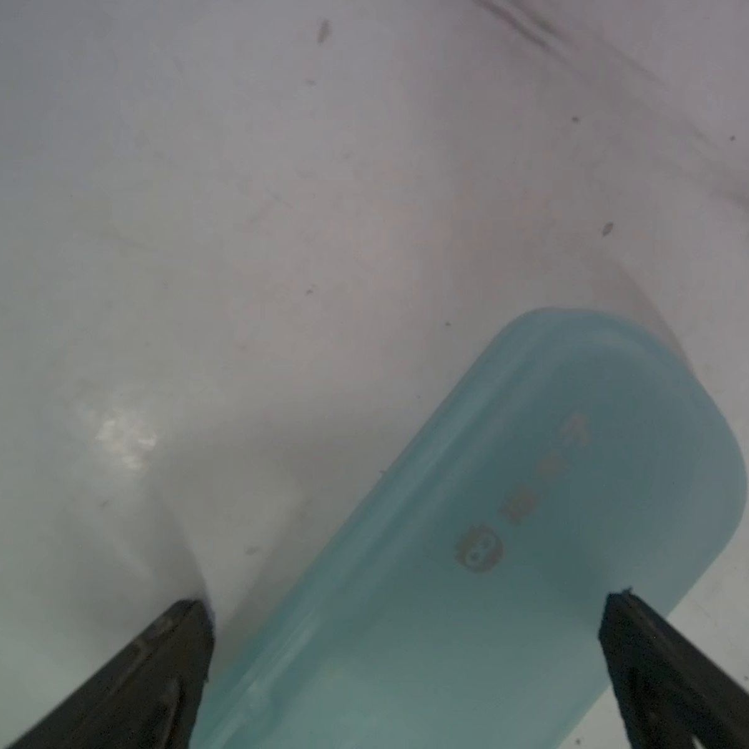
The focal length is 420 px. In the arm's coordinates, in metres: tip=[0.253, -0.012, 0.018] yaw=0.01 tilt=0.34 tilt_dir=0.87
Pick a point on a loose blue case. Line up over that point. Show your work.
Loose blue case: at (520, 485)
Where the gripper would land: (385, 597)
Error right in the image ≈ 0.034 m
Error up in the image ≈ 0.024 m
Image right, in the arm's axes = (cos(yaw), sin(yaw)) = (cos(0.01), sin(0.01)) = (1.000, 0.010)
Image up, in the arm's axes = (-sin(yaw), cos(yaw)) = (-0.010, 1.000)
Move = error right × image right + error up × image up = 0.034 × (1.000, 0.010) + 0.024 × (-0.010, 1.000) = (0.034, 0.024) m
Goal = tip + move = (0.253, -0.012) + (0.034, 0.024) = (0.287, 0.012) m
Distance to move = √(0.034² + 0.024²) = 0.042 m
Already lined up (within 0.02 m)? 0.042 ≥ 0.02, so no
